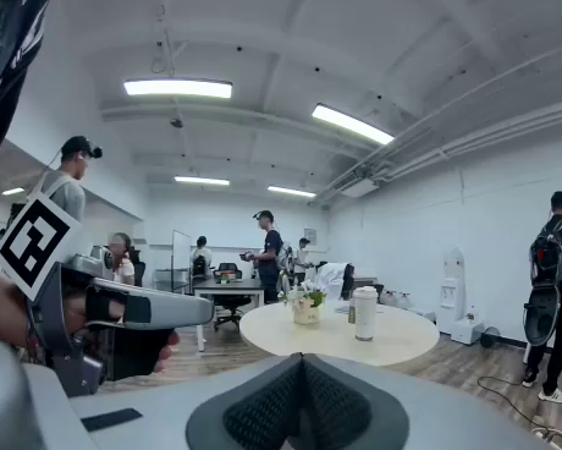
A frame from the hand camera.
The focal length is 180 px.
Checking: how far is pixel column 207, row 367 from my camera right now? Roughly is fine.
155 cm
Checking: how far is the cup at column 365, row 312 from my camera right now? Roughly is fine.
58 cm
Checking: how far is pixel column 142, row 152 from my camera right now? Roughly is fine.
400 cm
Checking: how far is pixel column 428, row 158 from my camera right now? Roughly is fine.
258 cm
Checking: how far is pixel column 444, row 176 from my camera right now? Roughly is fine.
261 cm
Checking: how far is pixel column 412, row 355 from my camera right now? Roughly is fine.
40 cm
